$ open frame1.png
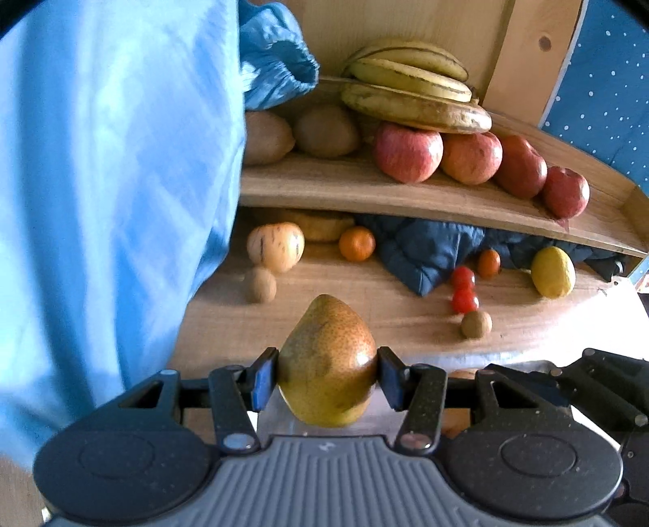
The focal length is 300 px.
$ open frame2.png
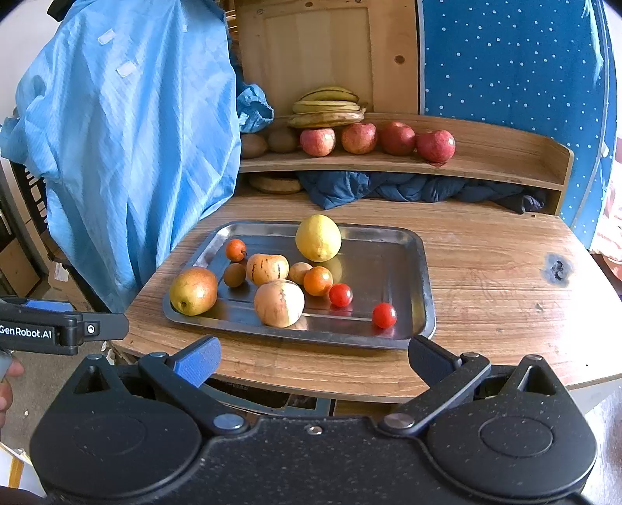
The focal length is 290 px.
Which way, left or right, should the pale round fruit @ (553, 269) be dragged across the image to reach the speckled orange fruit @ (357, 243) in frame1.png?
left
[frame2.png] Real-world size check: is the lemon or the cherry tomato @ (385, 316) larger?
the lemon
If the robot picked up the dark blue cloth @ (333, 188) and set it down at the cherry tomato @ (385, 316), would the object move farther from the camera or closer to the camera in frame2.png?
closer
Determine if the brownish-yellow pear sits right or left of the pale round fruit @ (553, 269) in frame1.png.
left
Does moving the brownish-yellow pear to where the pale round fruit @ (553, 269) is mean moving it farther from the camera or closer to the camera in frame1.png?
farther
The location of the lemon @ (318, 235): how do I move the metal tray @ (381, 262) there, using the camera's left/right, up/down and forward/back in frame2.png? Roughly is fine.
left by 80 millimeters / up by 30 millimeters / back by 21 millimeters
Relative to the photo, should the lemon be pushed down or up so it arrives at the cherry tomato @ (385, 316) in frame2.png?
down
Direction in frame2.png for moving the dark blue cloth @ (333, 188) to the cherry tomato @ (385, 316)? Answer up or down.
down
